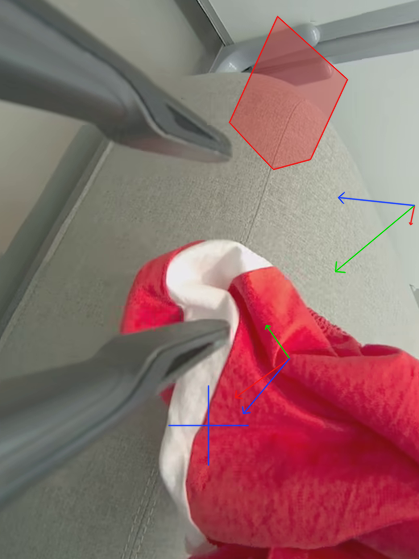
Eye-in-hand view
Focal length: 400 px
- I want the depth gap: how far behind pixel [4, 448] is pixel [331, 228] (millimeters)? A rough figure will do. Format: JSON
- {"estimate_mm": 369}
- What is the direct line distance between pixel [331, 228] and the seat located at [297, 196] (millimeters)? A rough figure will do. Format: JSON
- {"estimate_mm": 66}
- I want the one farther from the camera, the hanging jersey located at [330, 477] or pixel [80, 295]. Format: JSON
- {"estimate": "pixel [80, 295]"}
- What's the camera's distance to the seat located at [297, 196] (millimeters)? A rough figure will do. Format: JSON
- {"estimate_mm": 394}
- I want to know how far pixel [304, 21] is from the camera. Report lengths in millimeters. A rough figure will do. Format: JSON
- {"estimate_mm": 604}
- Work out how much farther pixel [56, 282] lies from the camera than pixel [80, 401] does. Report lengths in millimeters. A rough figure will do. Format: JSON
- {"estimate_mm": 339}
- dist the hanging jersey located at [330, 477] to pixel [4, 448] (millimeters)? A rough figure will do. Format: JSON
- {"estimate_mm": 163}
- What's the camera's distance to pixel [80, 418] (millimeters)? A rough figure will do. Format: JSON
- {"estimate_mm": 76}
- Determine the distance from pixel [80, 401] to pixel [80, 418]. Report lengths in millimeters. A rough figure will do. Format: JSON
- {"estimate_mm": 3}
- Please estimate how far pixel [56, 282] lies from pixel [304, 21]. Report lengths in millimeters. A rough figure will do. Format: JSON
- {"estimate_mm": 574}
